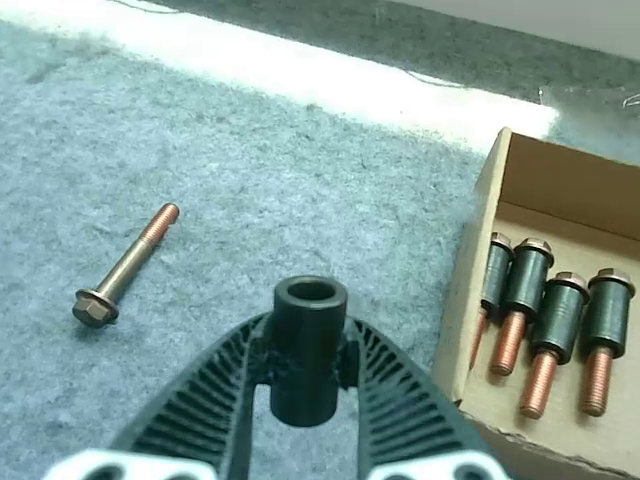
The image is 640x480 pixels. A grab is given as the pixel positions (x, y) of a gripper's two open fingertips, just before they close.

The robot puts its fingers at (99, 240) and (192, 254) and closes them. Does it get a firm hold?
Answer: Yes

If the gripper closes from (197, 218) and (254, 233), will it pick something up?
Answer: No

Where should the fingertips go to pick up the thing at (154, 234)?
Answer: [[104, 254], [167, 268]]

